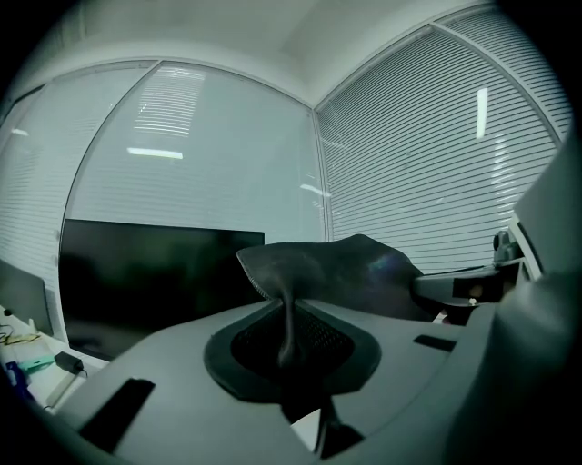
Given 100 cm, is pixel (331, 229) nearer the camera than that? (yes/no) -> yes
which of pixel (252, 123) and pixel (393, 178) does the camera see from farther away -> pixel (252, 123)
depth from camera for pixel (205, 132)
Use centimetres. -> 45.4 cm
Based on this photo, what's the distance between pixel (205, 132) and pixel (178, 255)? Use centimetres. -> 54.0 cm
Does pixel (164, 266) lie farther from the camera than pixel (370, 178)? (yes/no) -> no
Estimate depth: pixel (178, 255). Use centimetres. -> 24.4 cm
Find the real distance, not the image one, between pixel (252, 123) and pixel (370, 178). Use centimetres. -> 66.7 cm
